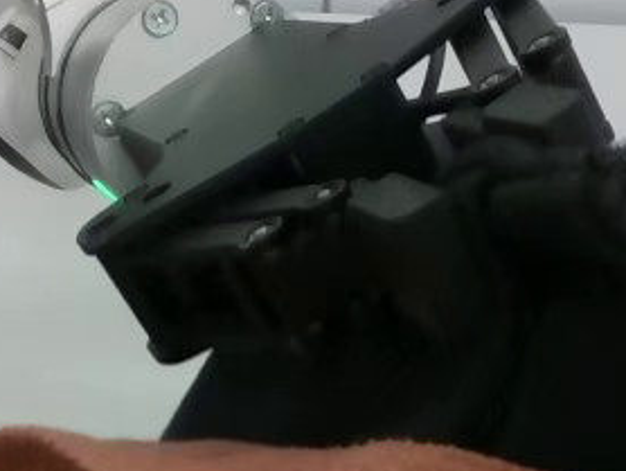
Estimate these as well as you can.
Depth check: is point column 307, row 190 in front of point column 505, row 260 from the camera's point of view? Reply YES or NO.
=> NO.
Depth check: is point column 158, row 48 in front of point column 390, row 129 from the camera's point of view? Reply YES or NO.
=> NO.
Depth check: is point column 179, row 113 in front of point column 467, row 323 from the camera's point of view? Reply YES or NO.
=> NO.
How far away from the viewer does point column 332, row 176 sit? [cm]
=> Around 22cm.
